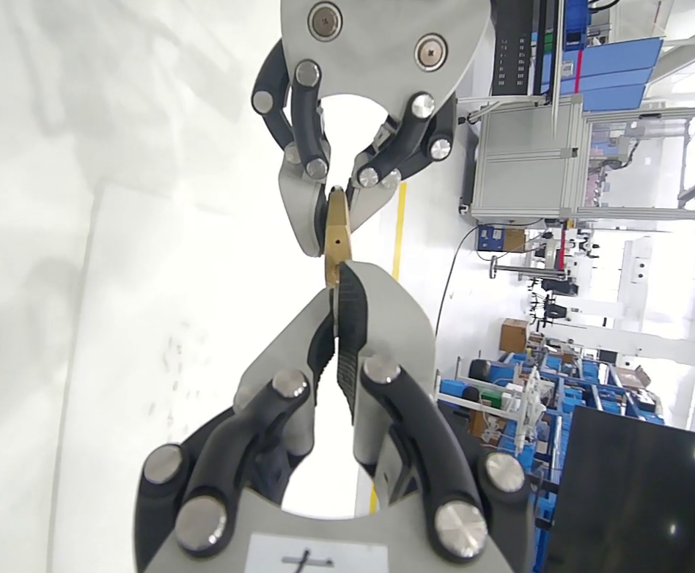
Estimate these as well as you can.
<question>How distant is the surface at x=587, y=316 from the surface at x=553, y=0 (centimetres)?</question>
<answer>Around 559.7 cm</answer>
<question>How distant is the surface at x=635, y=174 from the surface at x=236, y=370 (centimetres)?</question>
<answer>Around 360.8 cm</answer>
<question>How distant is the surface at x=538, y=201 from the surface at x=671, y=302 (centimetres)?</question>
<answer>Around 480.5 cm</answer>
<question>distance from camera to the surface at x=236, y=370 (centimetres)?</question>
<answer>Around 32.5 cm</answer>
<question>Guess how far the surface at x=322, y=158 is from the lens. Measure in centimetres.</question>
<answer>Around 17.4 cm</answer>
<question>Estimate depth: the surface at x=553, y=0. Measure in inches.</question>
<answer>Around 99.4 in</answer>
